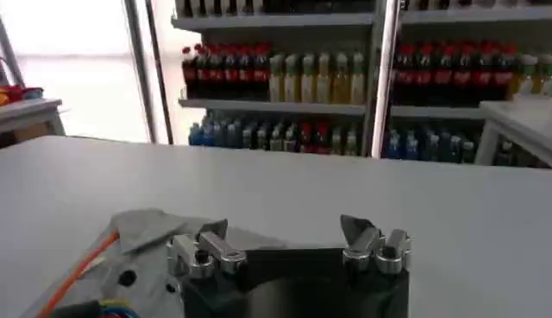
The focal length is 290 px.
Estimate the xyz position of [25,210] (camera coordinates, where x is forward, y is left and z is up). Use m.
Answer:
(0.400, 0.360, -0.065)

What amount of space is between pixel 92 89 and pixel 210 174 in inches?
92.61

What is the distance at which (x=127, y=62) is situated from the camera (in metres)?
2.119

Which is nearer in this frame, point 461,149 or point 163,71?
point 461,149

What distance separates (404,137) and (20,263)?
1.350 m

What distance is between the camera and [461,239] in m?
0.328

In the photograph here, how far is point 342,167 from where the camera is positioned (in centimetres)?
51.1

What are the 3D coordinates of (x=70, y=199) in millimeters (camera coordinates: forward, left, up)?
(426, 315, -52)

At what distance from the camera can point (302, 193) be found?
42.6cm

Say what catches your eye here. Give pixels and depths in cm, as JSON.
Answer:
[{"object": "shirt", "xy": [130, 260], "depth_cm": 30.2}]

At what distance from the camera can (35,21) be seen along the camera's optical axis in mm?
2160

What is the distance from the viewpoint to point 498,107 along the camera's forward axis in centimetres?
91.2

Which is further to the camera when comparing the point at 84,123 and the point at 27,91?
the point at 84,123

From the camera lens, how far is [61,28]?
2.137 m

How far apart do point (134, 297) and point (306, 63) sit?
1148 millimetres

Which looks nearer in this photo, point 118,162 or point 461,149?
point 118,162

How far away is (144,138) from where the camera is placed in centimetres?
235.0

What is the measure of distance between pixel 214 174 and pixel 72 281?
0.255 metres
